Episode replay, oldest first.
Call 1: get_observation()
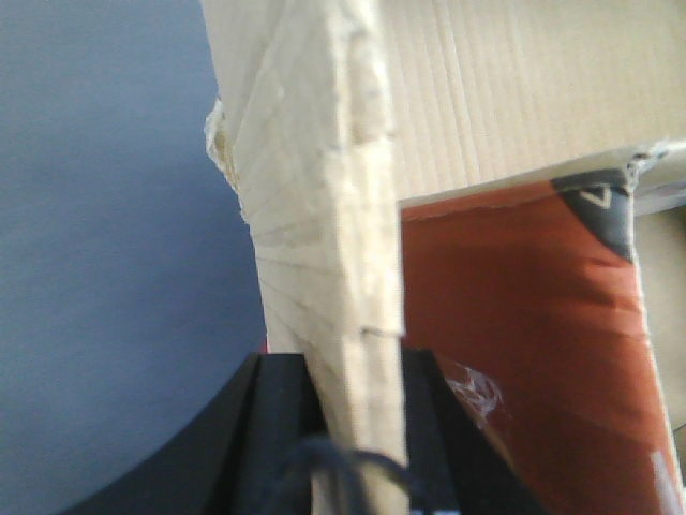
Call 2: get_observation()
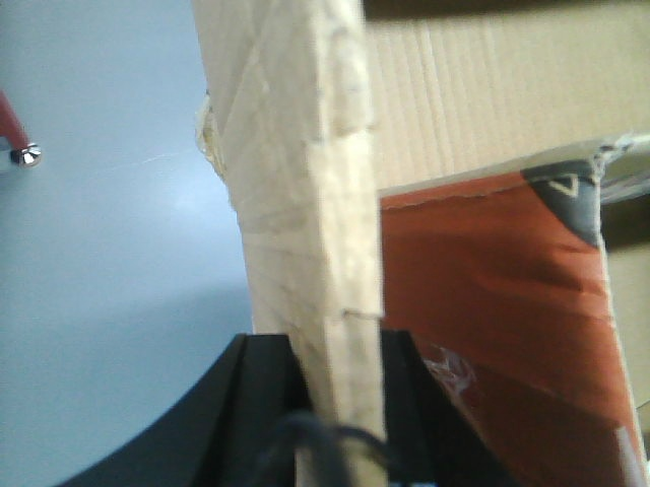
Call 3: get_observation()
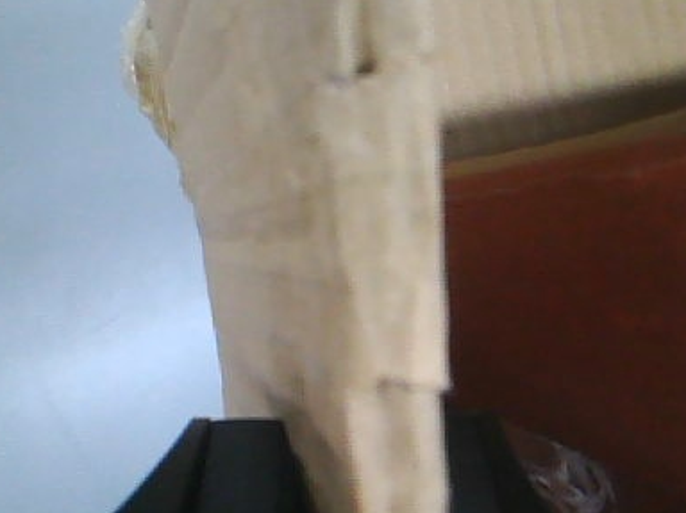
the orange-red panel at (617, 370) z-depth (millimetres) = 199
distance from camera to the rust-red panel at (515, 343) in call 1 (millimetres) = 147
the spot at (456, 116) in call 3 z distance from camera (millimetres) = 263
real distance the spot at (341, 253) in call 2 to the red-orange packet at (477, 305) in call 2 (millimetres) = 115
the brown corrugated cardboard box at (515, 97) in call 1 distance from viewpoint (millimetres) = 293
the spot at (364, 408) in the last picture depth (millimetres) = 77
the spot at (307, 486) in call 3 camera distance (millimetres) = 94
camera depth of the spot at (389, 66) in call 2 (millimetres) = 280
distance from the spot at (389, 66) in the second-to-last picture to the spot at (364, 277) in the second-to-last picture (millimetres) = 220
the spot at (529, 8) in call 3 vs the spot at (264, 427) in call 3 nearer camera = spot at (264, 427) in call 3
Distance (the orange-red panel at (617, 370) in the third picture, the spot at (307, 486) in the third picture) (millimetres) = 123
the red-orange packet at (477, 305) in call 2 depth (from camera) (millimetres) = 185
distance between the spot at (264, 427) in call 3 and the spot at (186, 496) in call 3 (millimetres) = 15
